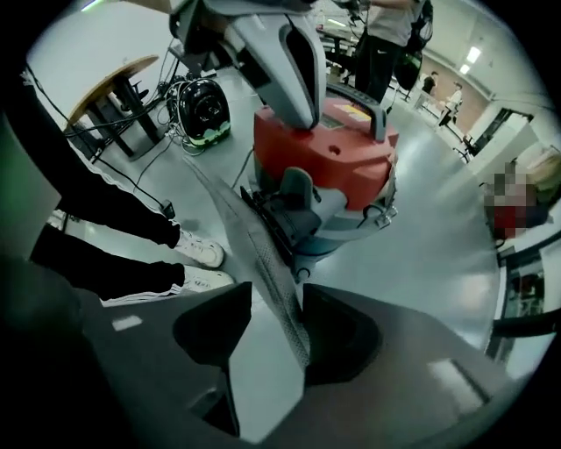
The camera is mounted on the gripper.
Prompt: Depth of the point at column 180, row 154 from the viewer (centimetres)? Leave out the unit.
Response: 66.7

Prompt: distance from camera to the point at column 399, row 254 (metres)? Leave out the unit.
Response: 0.464

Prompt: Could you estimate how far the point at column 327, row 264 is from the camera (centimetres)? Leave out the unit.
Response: 45.1

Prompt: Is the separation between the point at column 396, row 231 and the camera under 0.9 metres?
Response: Yes.

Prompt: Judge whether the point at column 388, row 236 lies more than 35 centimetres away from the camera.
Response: Yes.

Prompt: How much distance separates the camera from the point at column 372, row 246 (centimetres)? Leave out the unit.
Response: 47.1

